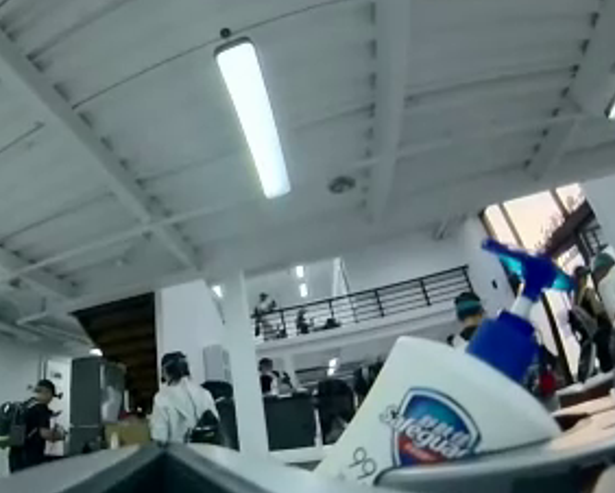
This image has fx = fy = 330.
Between point 282,42 and point 83,49, the object deeper in the scene is point 282,42.
Between point 365,188 and point 33,92, the object deeper in the scene is point 365,188.
Between point 312,186 and point 295,25, the object deeper in the scene is point 312,186.
From the lens, point 199,278 is about 10.9ft away.
A straight line from point 83,49 to point 33,92 would be 1.2ft long.
